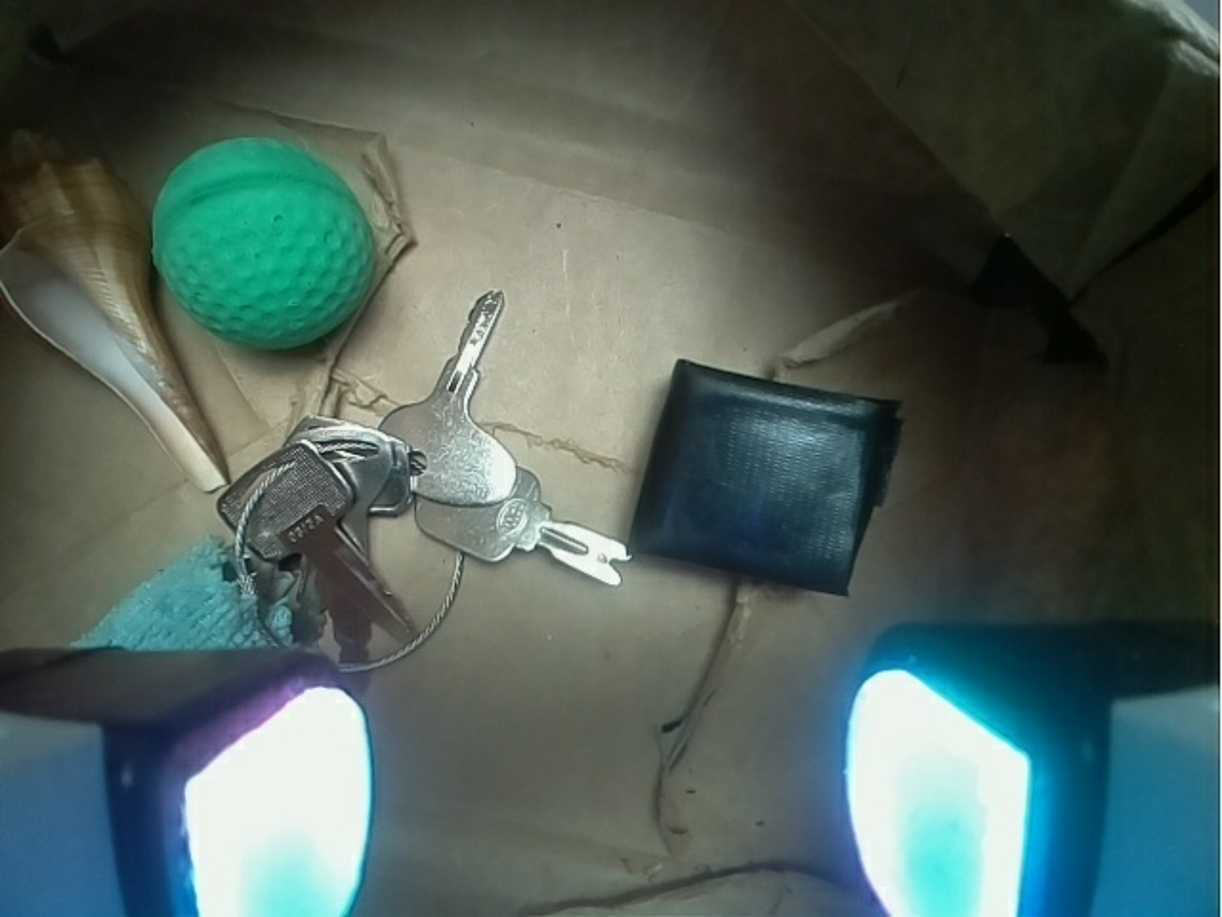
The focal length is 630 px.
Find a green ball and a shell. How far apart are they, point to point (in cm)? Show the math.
Green ball: at (260, 234), depth ≈ 11.1 cm
Shell: at (65, 211), depth ≈ 11.8 cm
Offset across the image ≈ 4.8 cm
Depth offset = 11.8 − 11.1 = 0.7 cm
Distance = √(offset across the image² + depth offset²) = √(4.8² + 0.7²) = 4.9 cm
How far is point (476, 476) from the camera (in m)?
0.148
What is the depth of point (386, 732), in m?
0.144
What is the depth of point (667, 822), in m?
0.151
